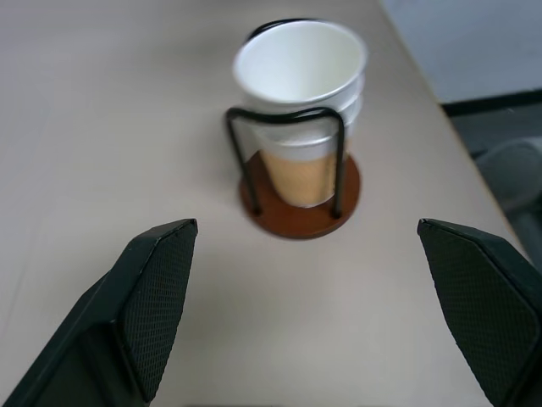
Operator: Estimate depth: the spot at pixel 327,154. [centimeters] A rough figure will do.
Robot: Depth: 22 centimeters.
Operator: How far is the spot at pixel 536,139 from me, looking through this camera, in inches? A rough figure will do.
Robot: Maybe 16 inches.
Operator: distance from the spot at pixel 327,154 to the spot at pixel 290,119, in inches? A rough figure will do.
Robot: It comes to 2 inches.
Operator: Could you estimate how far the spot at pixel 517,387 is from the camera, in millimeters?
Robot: It's 62 millimeters away.
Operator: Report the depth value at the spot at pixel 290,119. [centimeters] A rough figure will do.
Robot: 18 centimeters, roughly.
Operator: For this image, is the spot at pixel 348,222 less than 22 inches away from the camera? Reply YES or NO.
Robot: YES.
